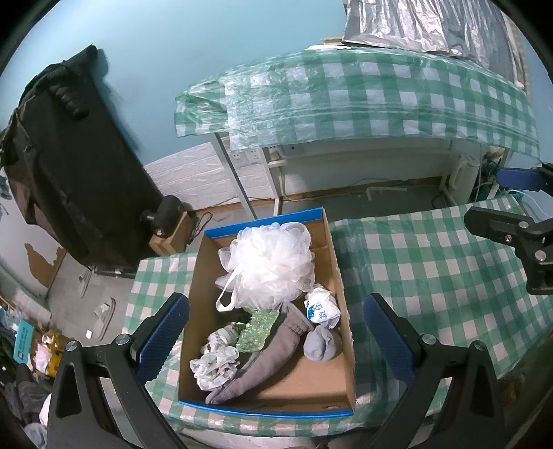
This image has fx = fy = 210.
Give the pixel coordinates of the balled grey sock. (321,343)
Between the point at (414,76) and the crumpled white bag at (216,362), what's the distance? About 22.2 inches apart.
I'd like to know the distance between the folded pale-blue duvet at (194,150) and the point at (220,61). This photo doesn't show any folded pale-blue duvet.
